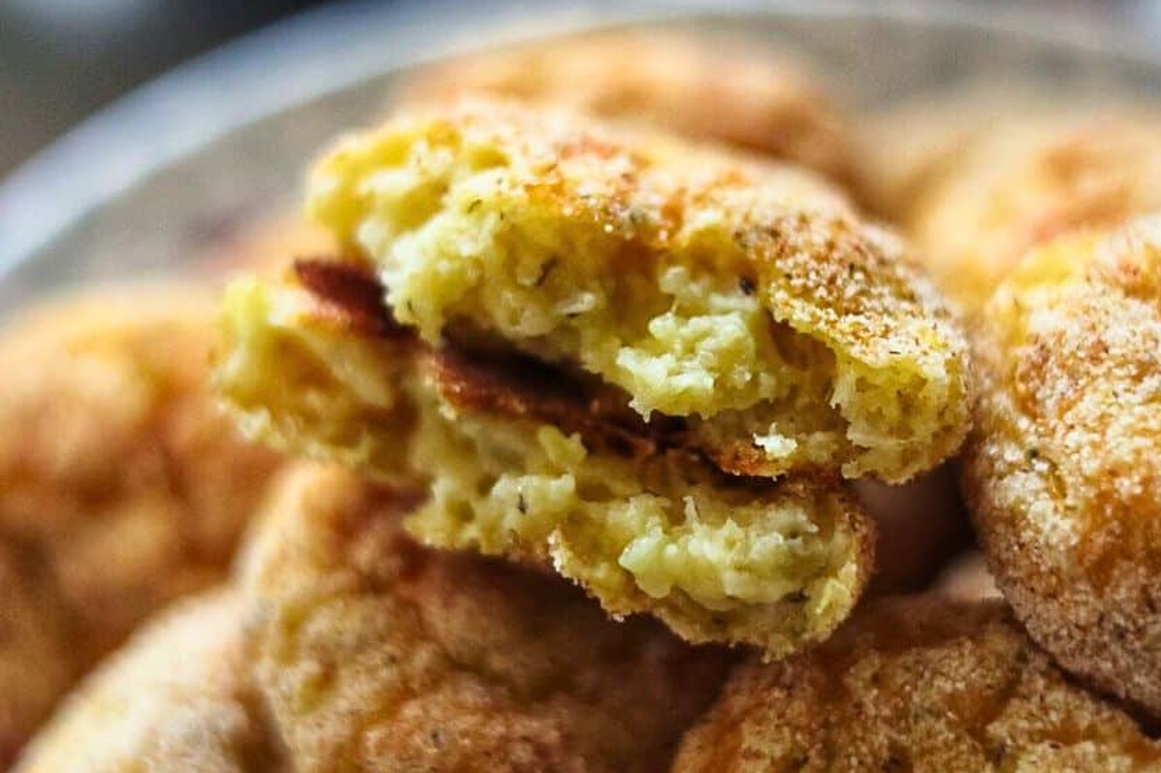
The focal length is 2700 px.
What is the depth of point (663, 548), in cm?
20.3
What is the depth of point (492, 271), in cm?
20.7
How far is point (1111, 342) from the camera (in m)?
0.205
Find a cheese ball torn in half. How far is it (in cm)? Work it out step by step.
Position in the image: (605, 364)
Edge pixels: (239, 285), (942, 456)
Span in the image = √((942 - 239)² + (456 - 285)²) = 723 px
Physical span ≈ 5.6 cm
Distance = focal length · physical span / span in the image = 2700 · 5.6 / 723 = 20.9 cm
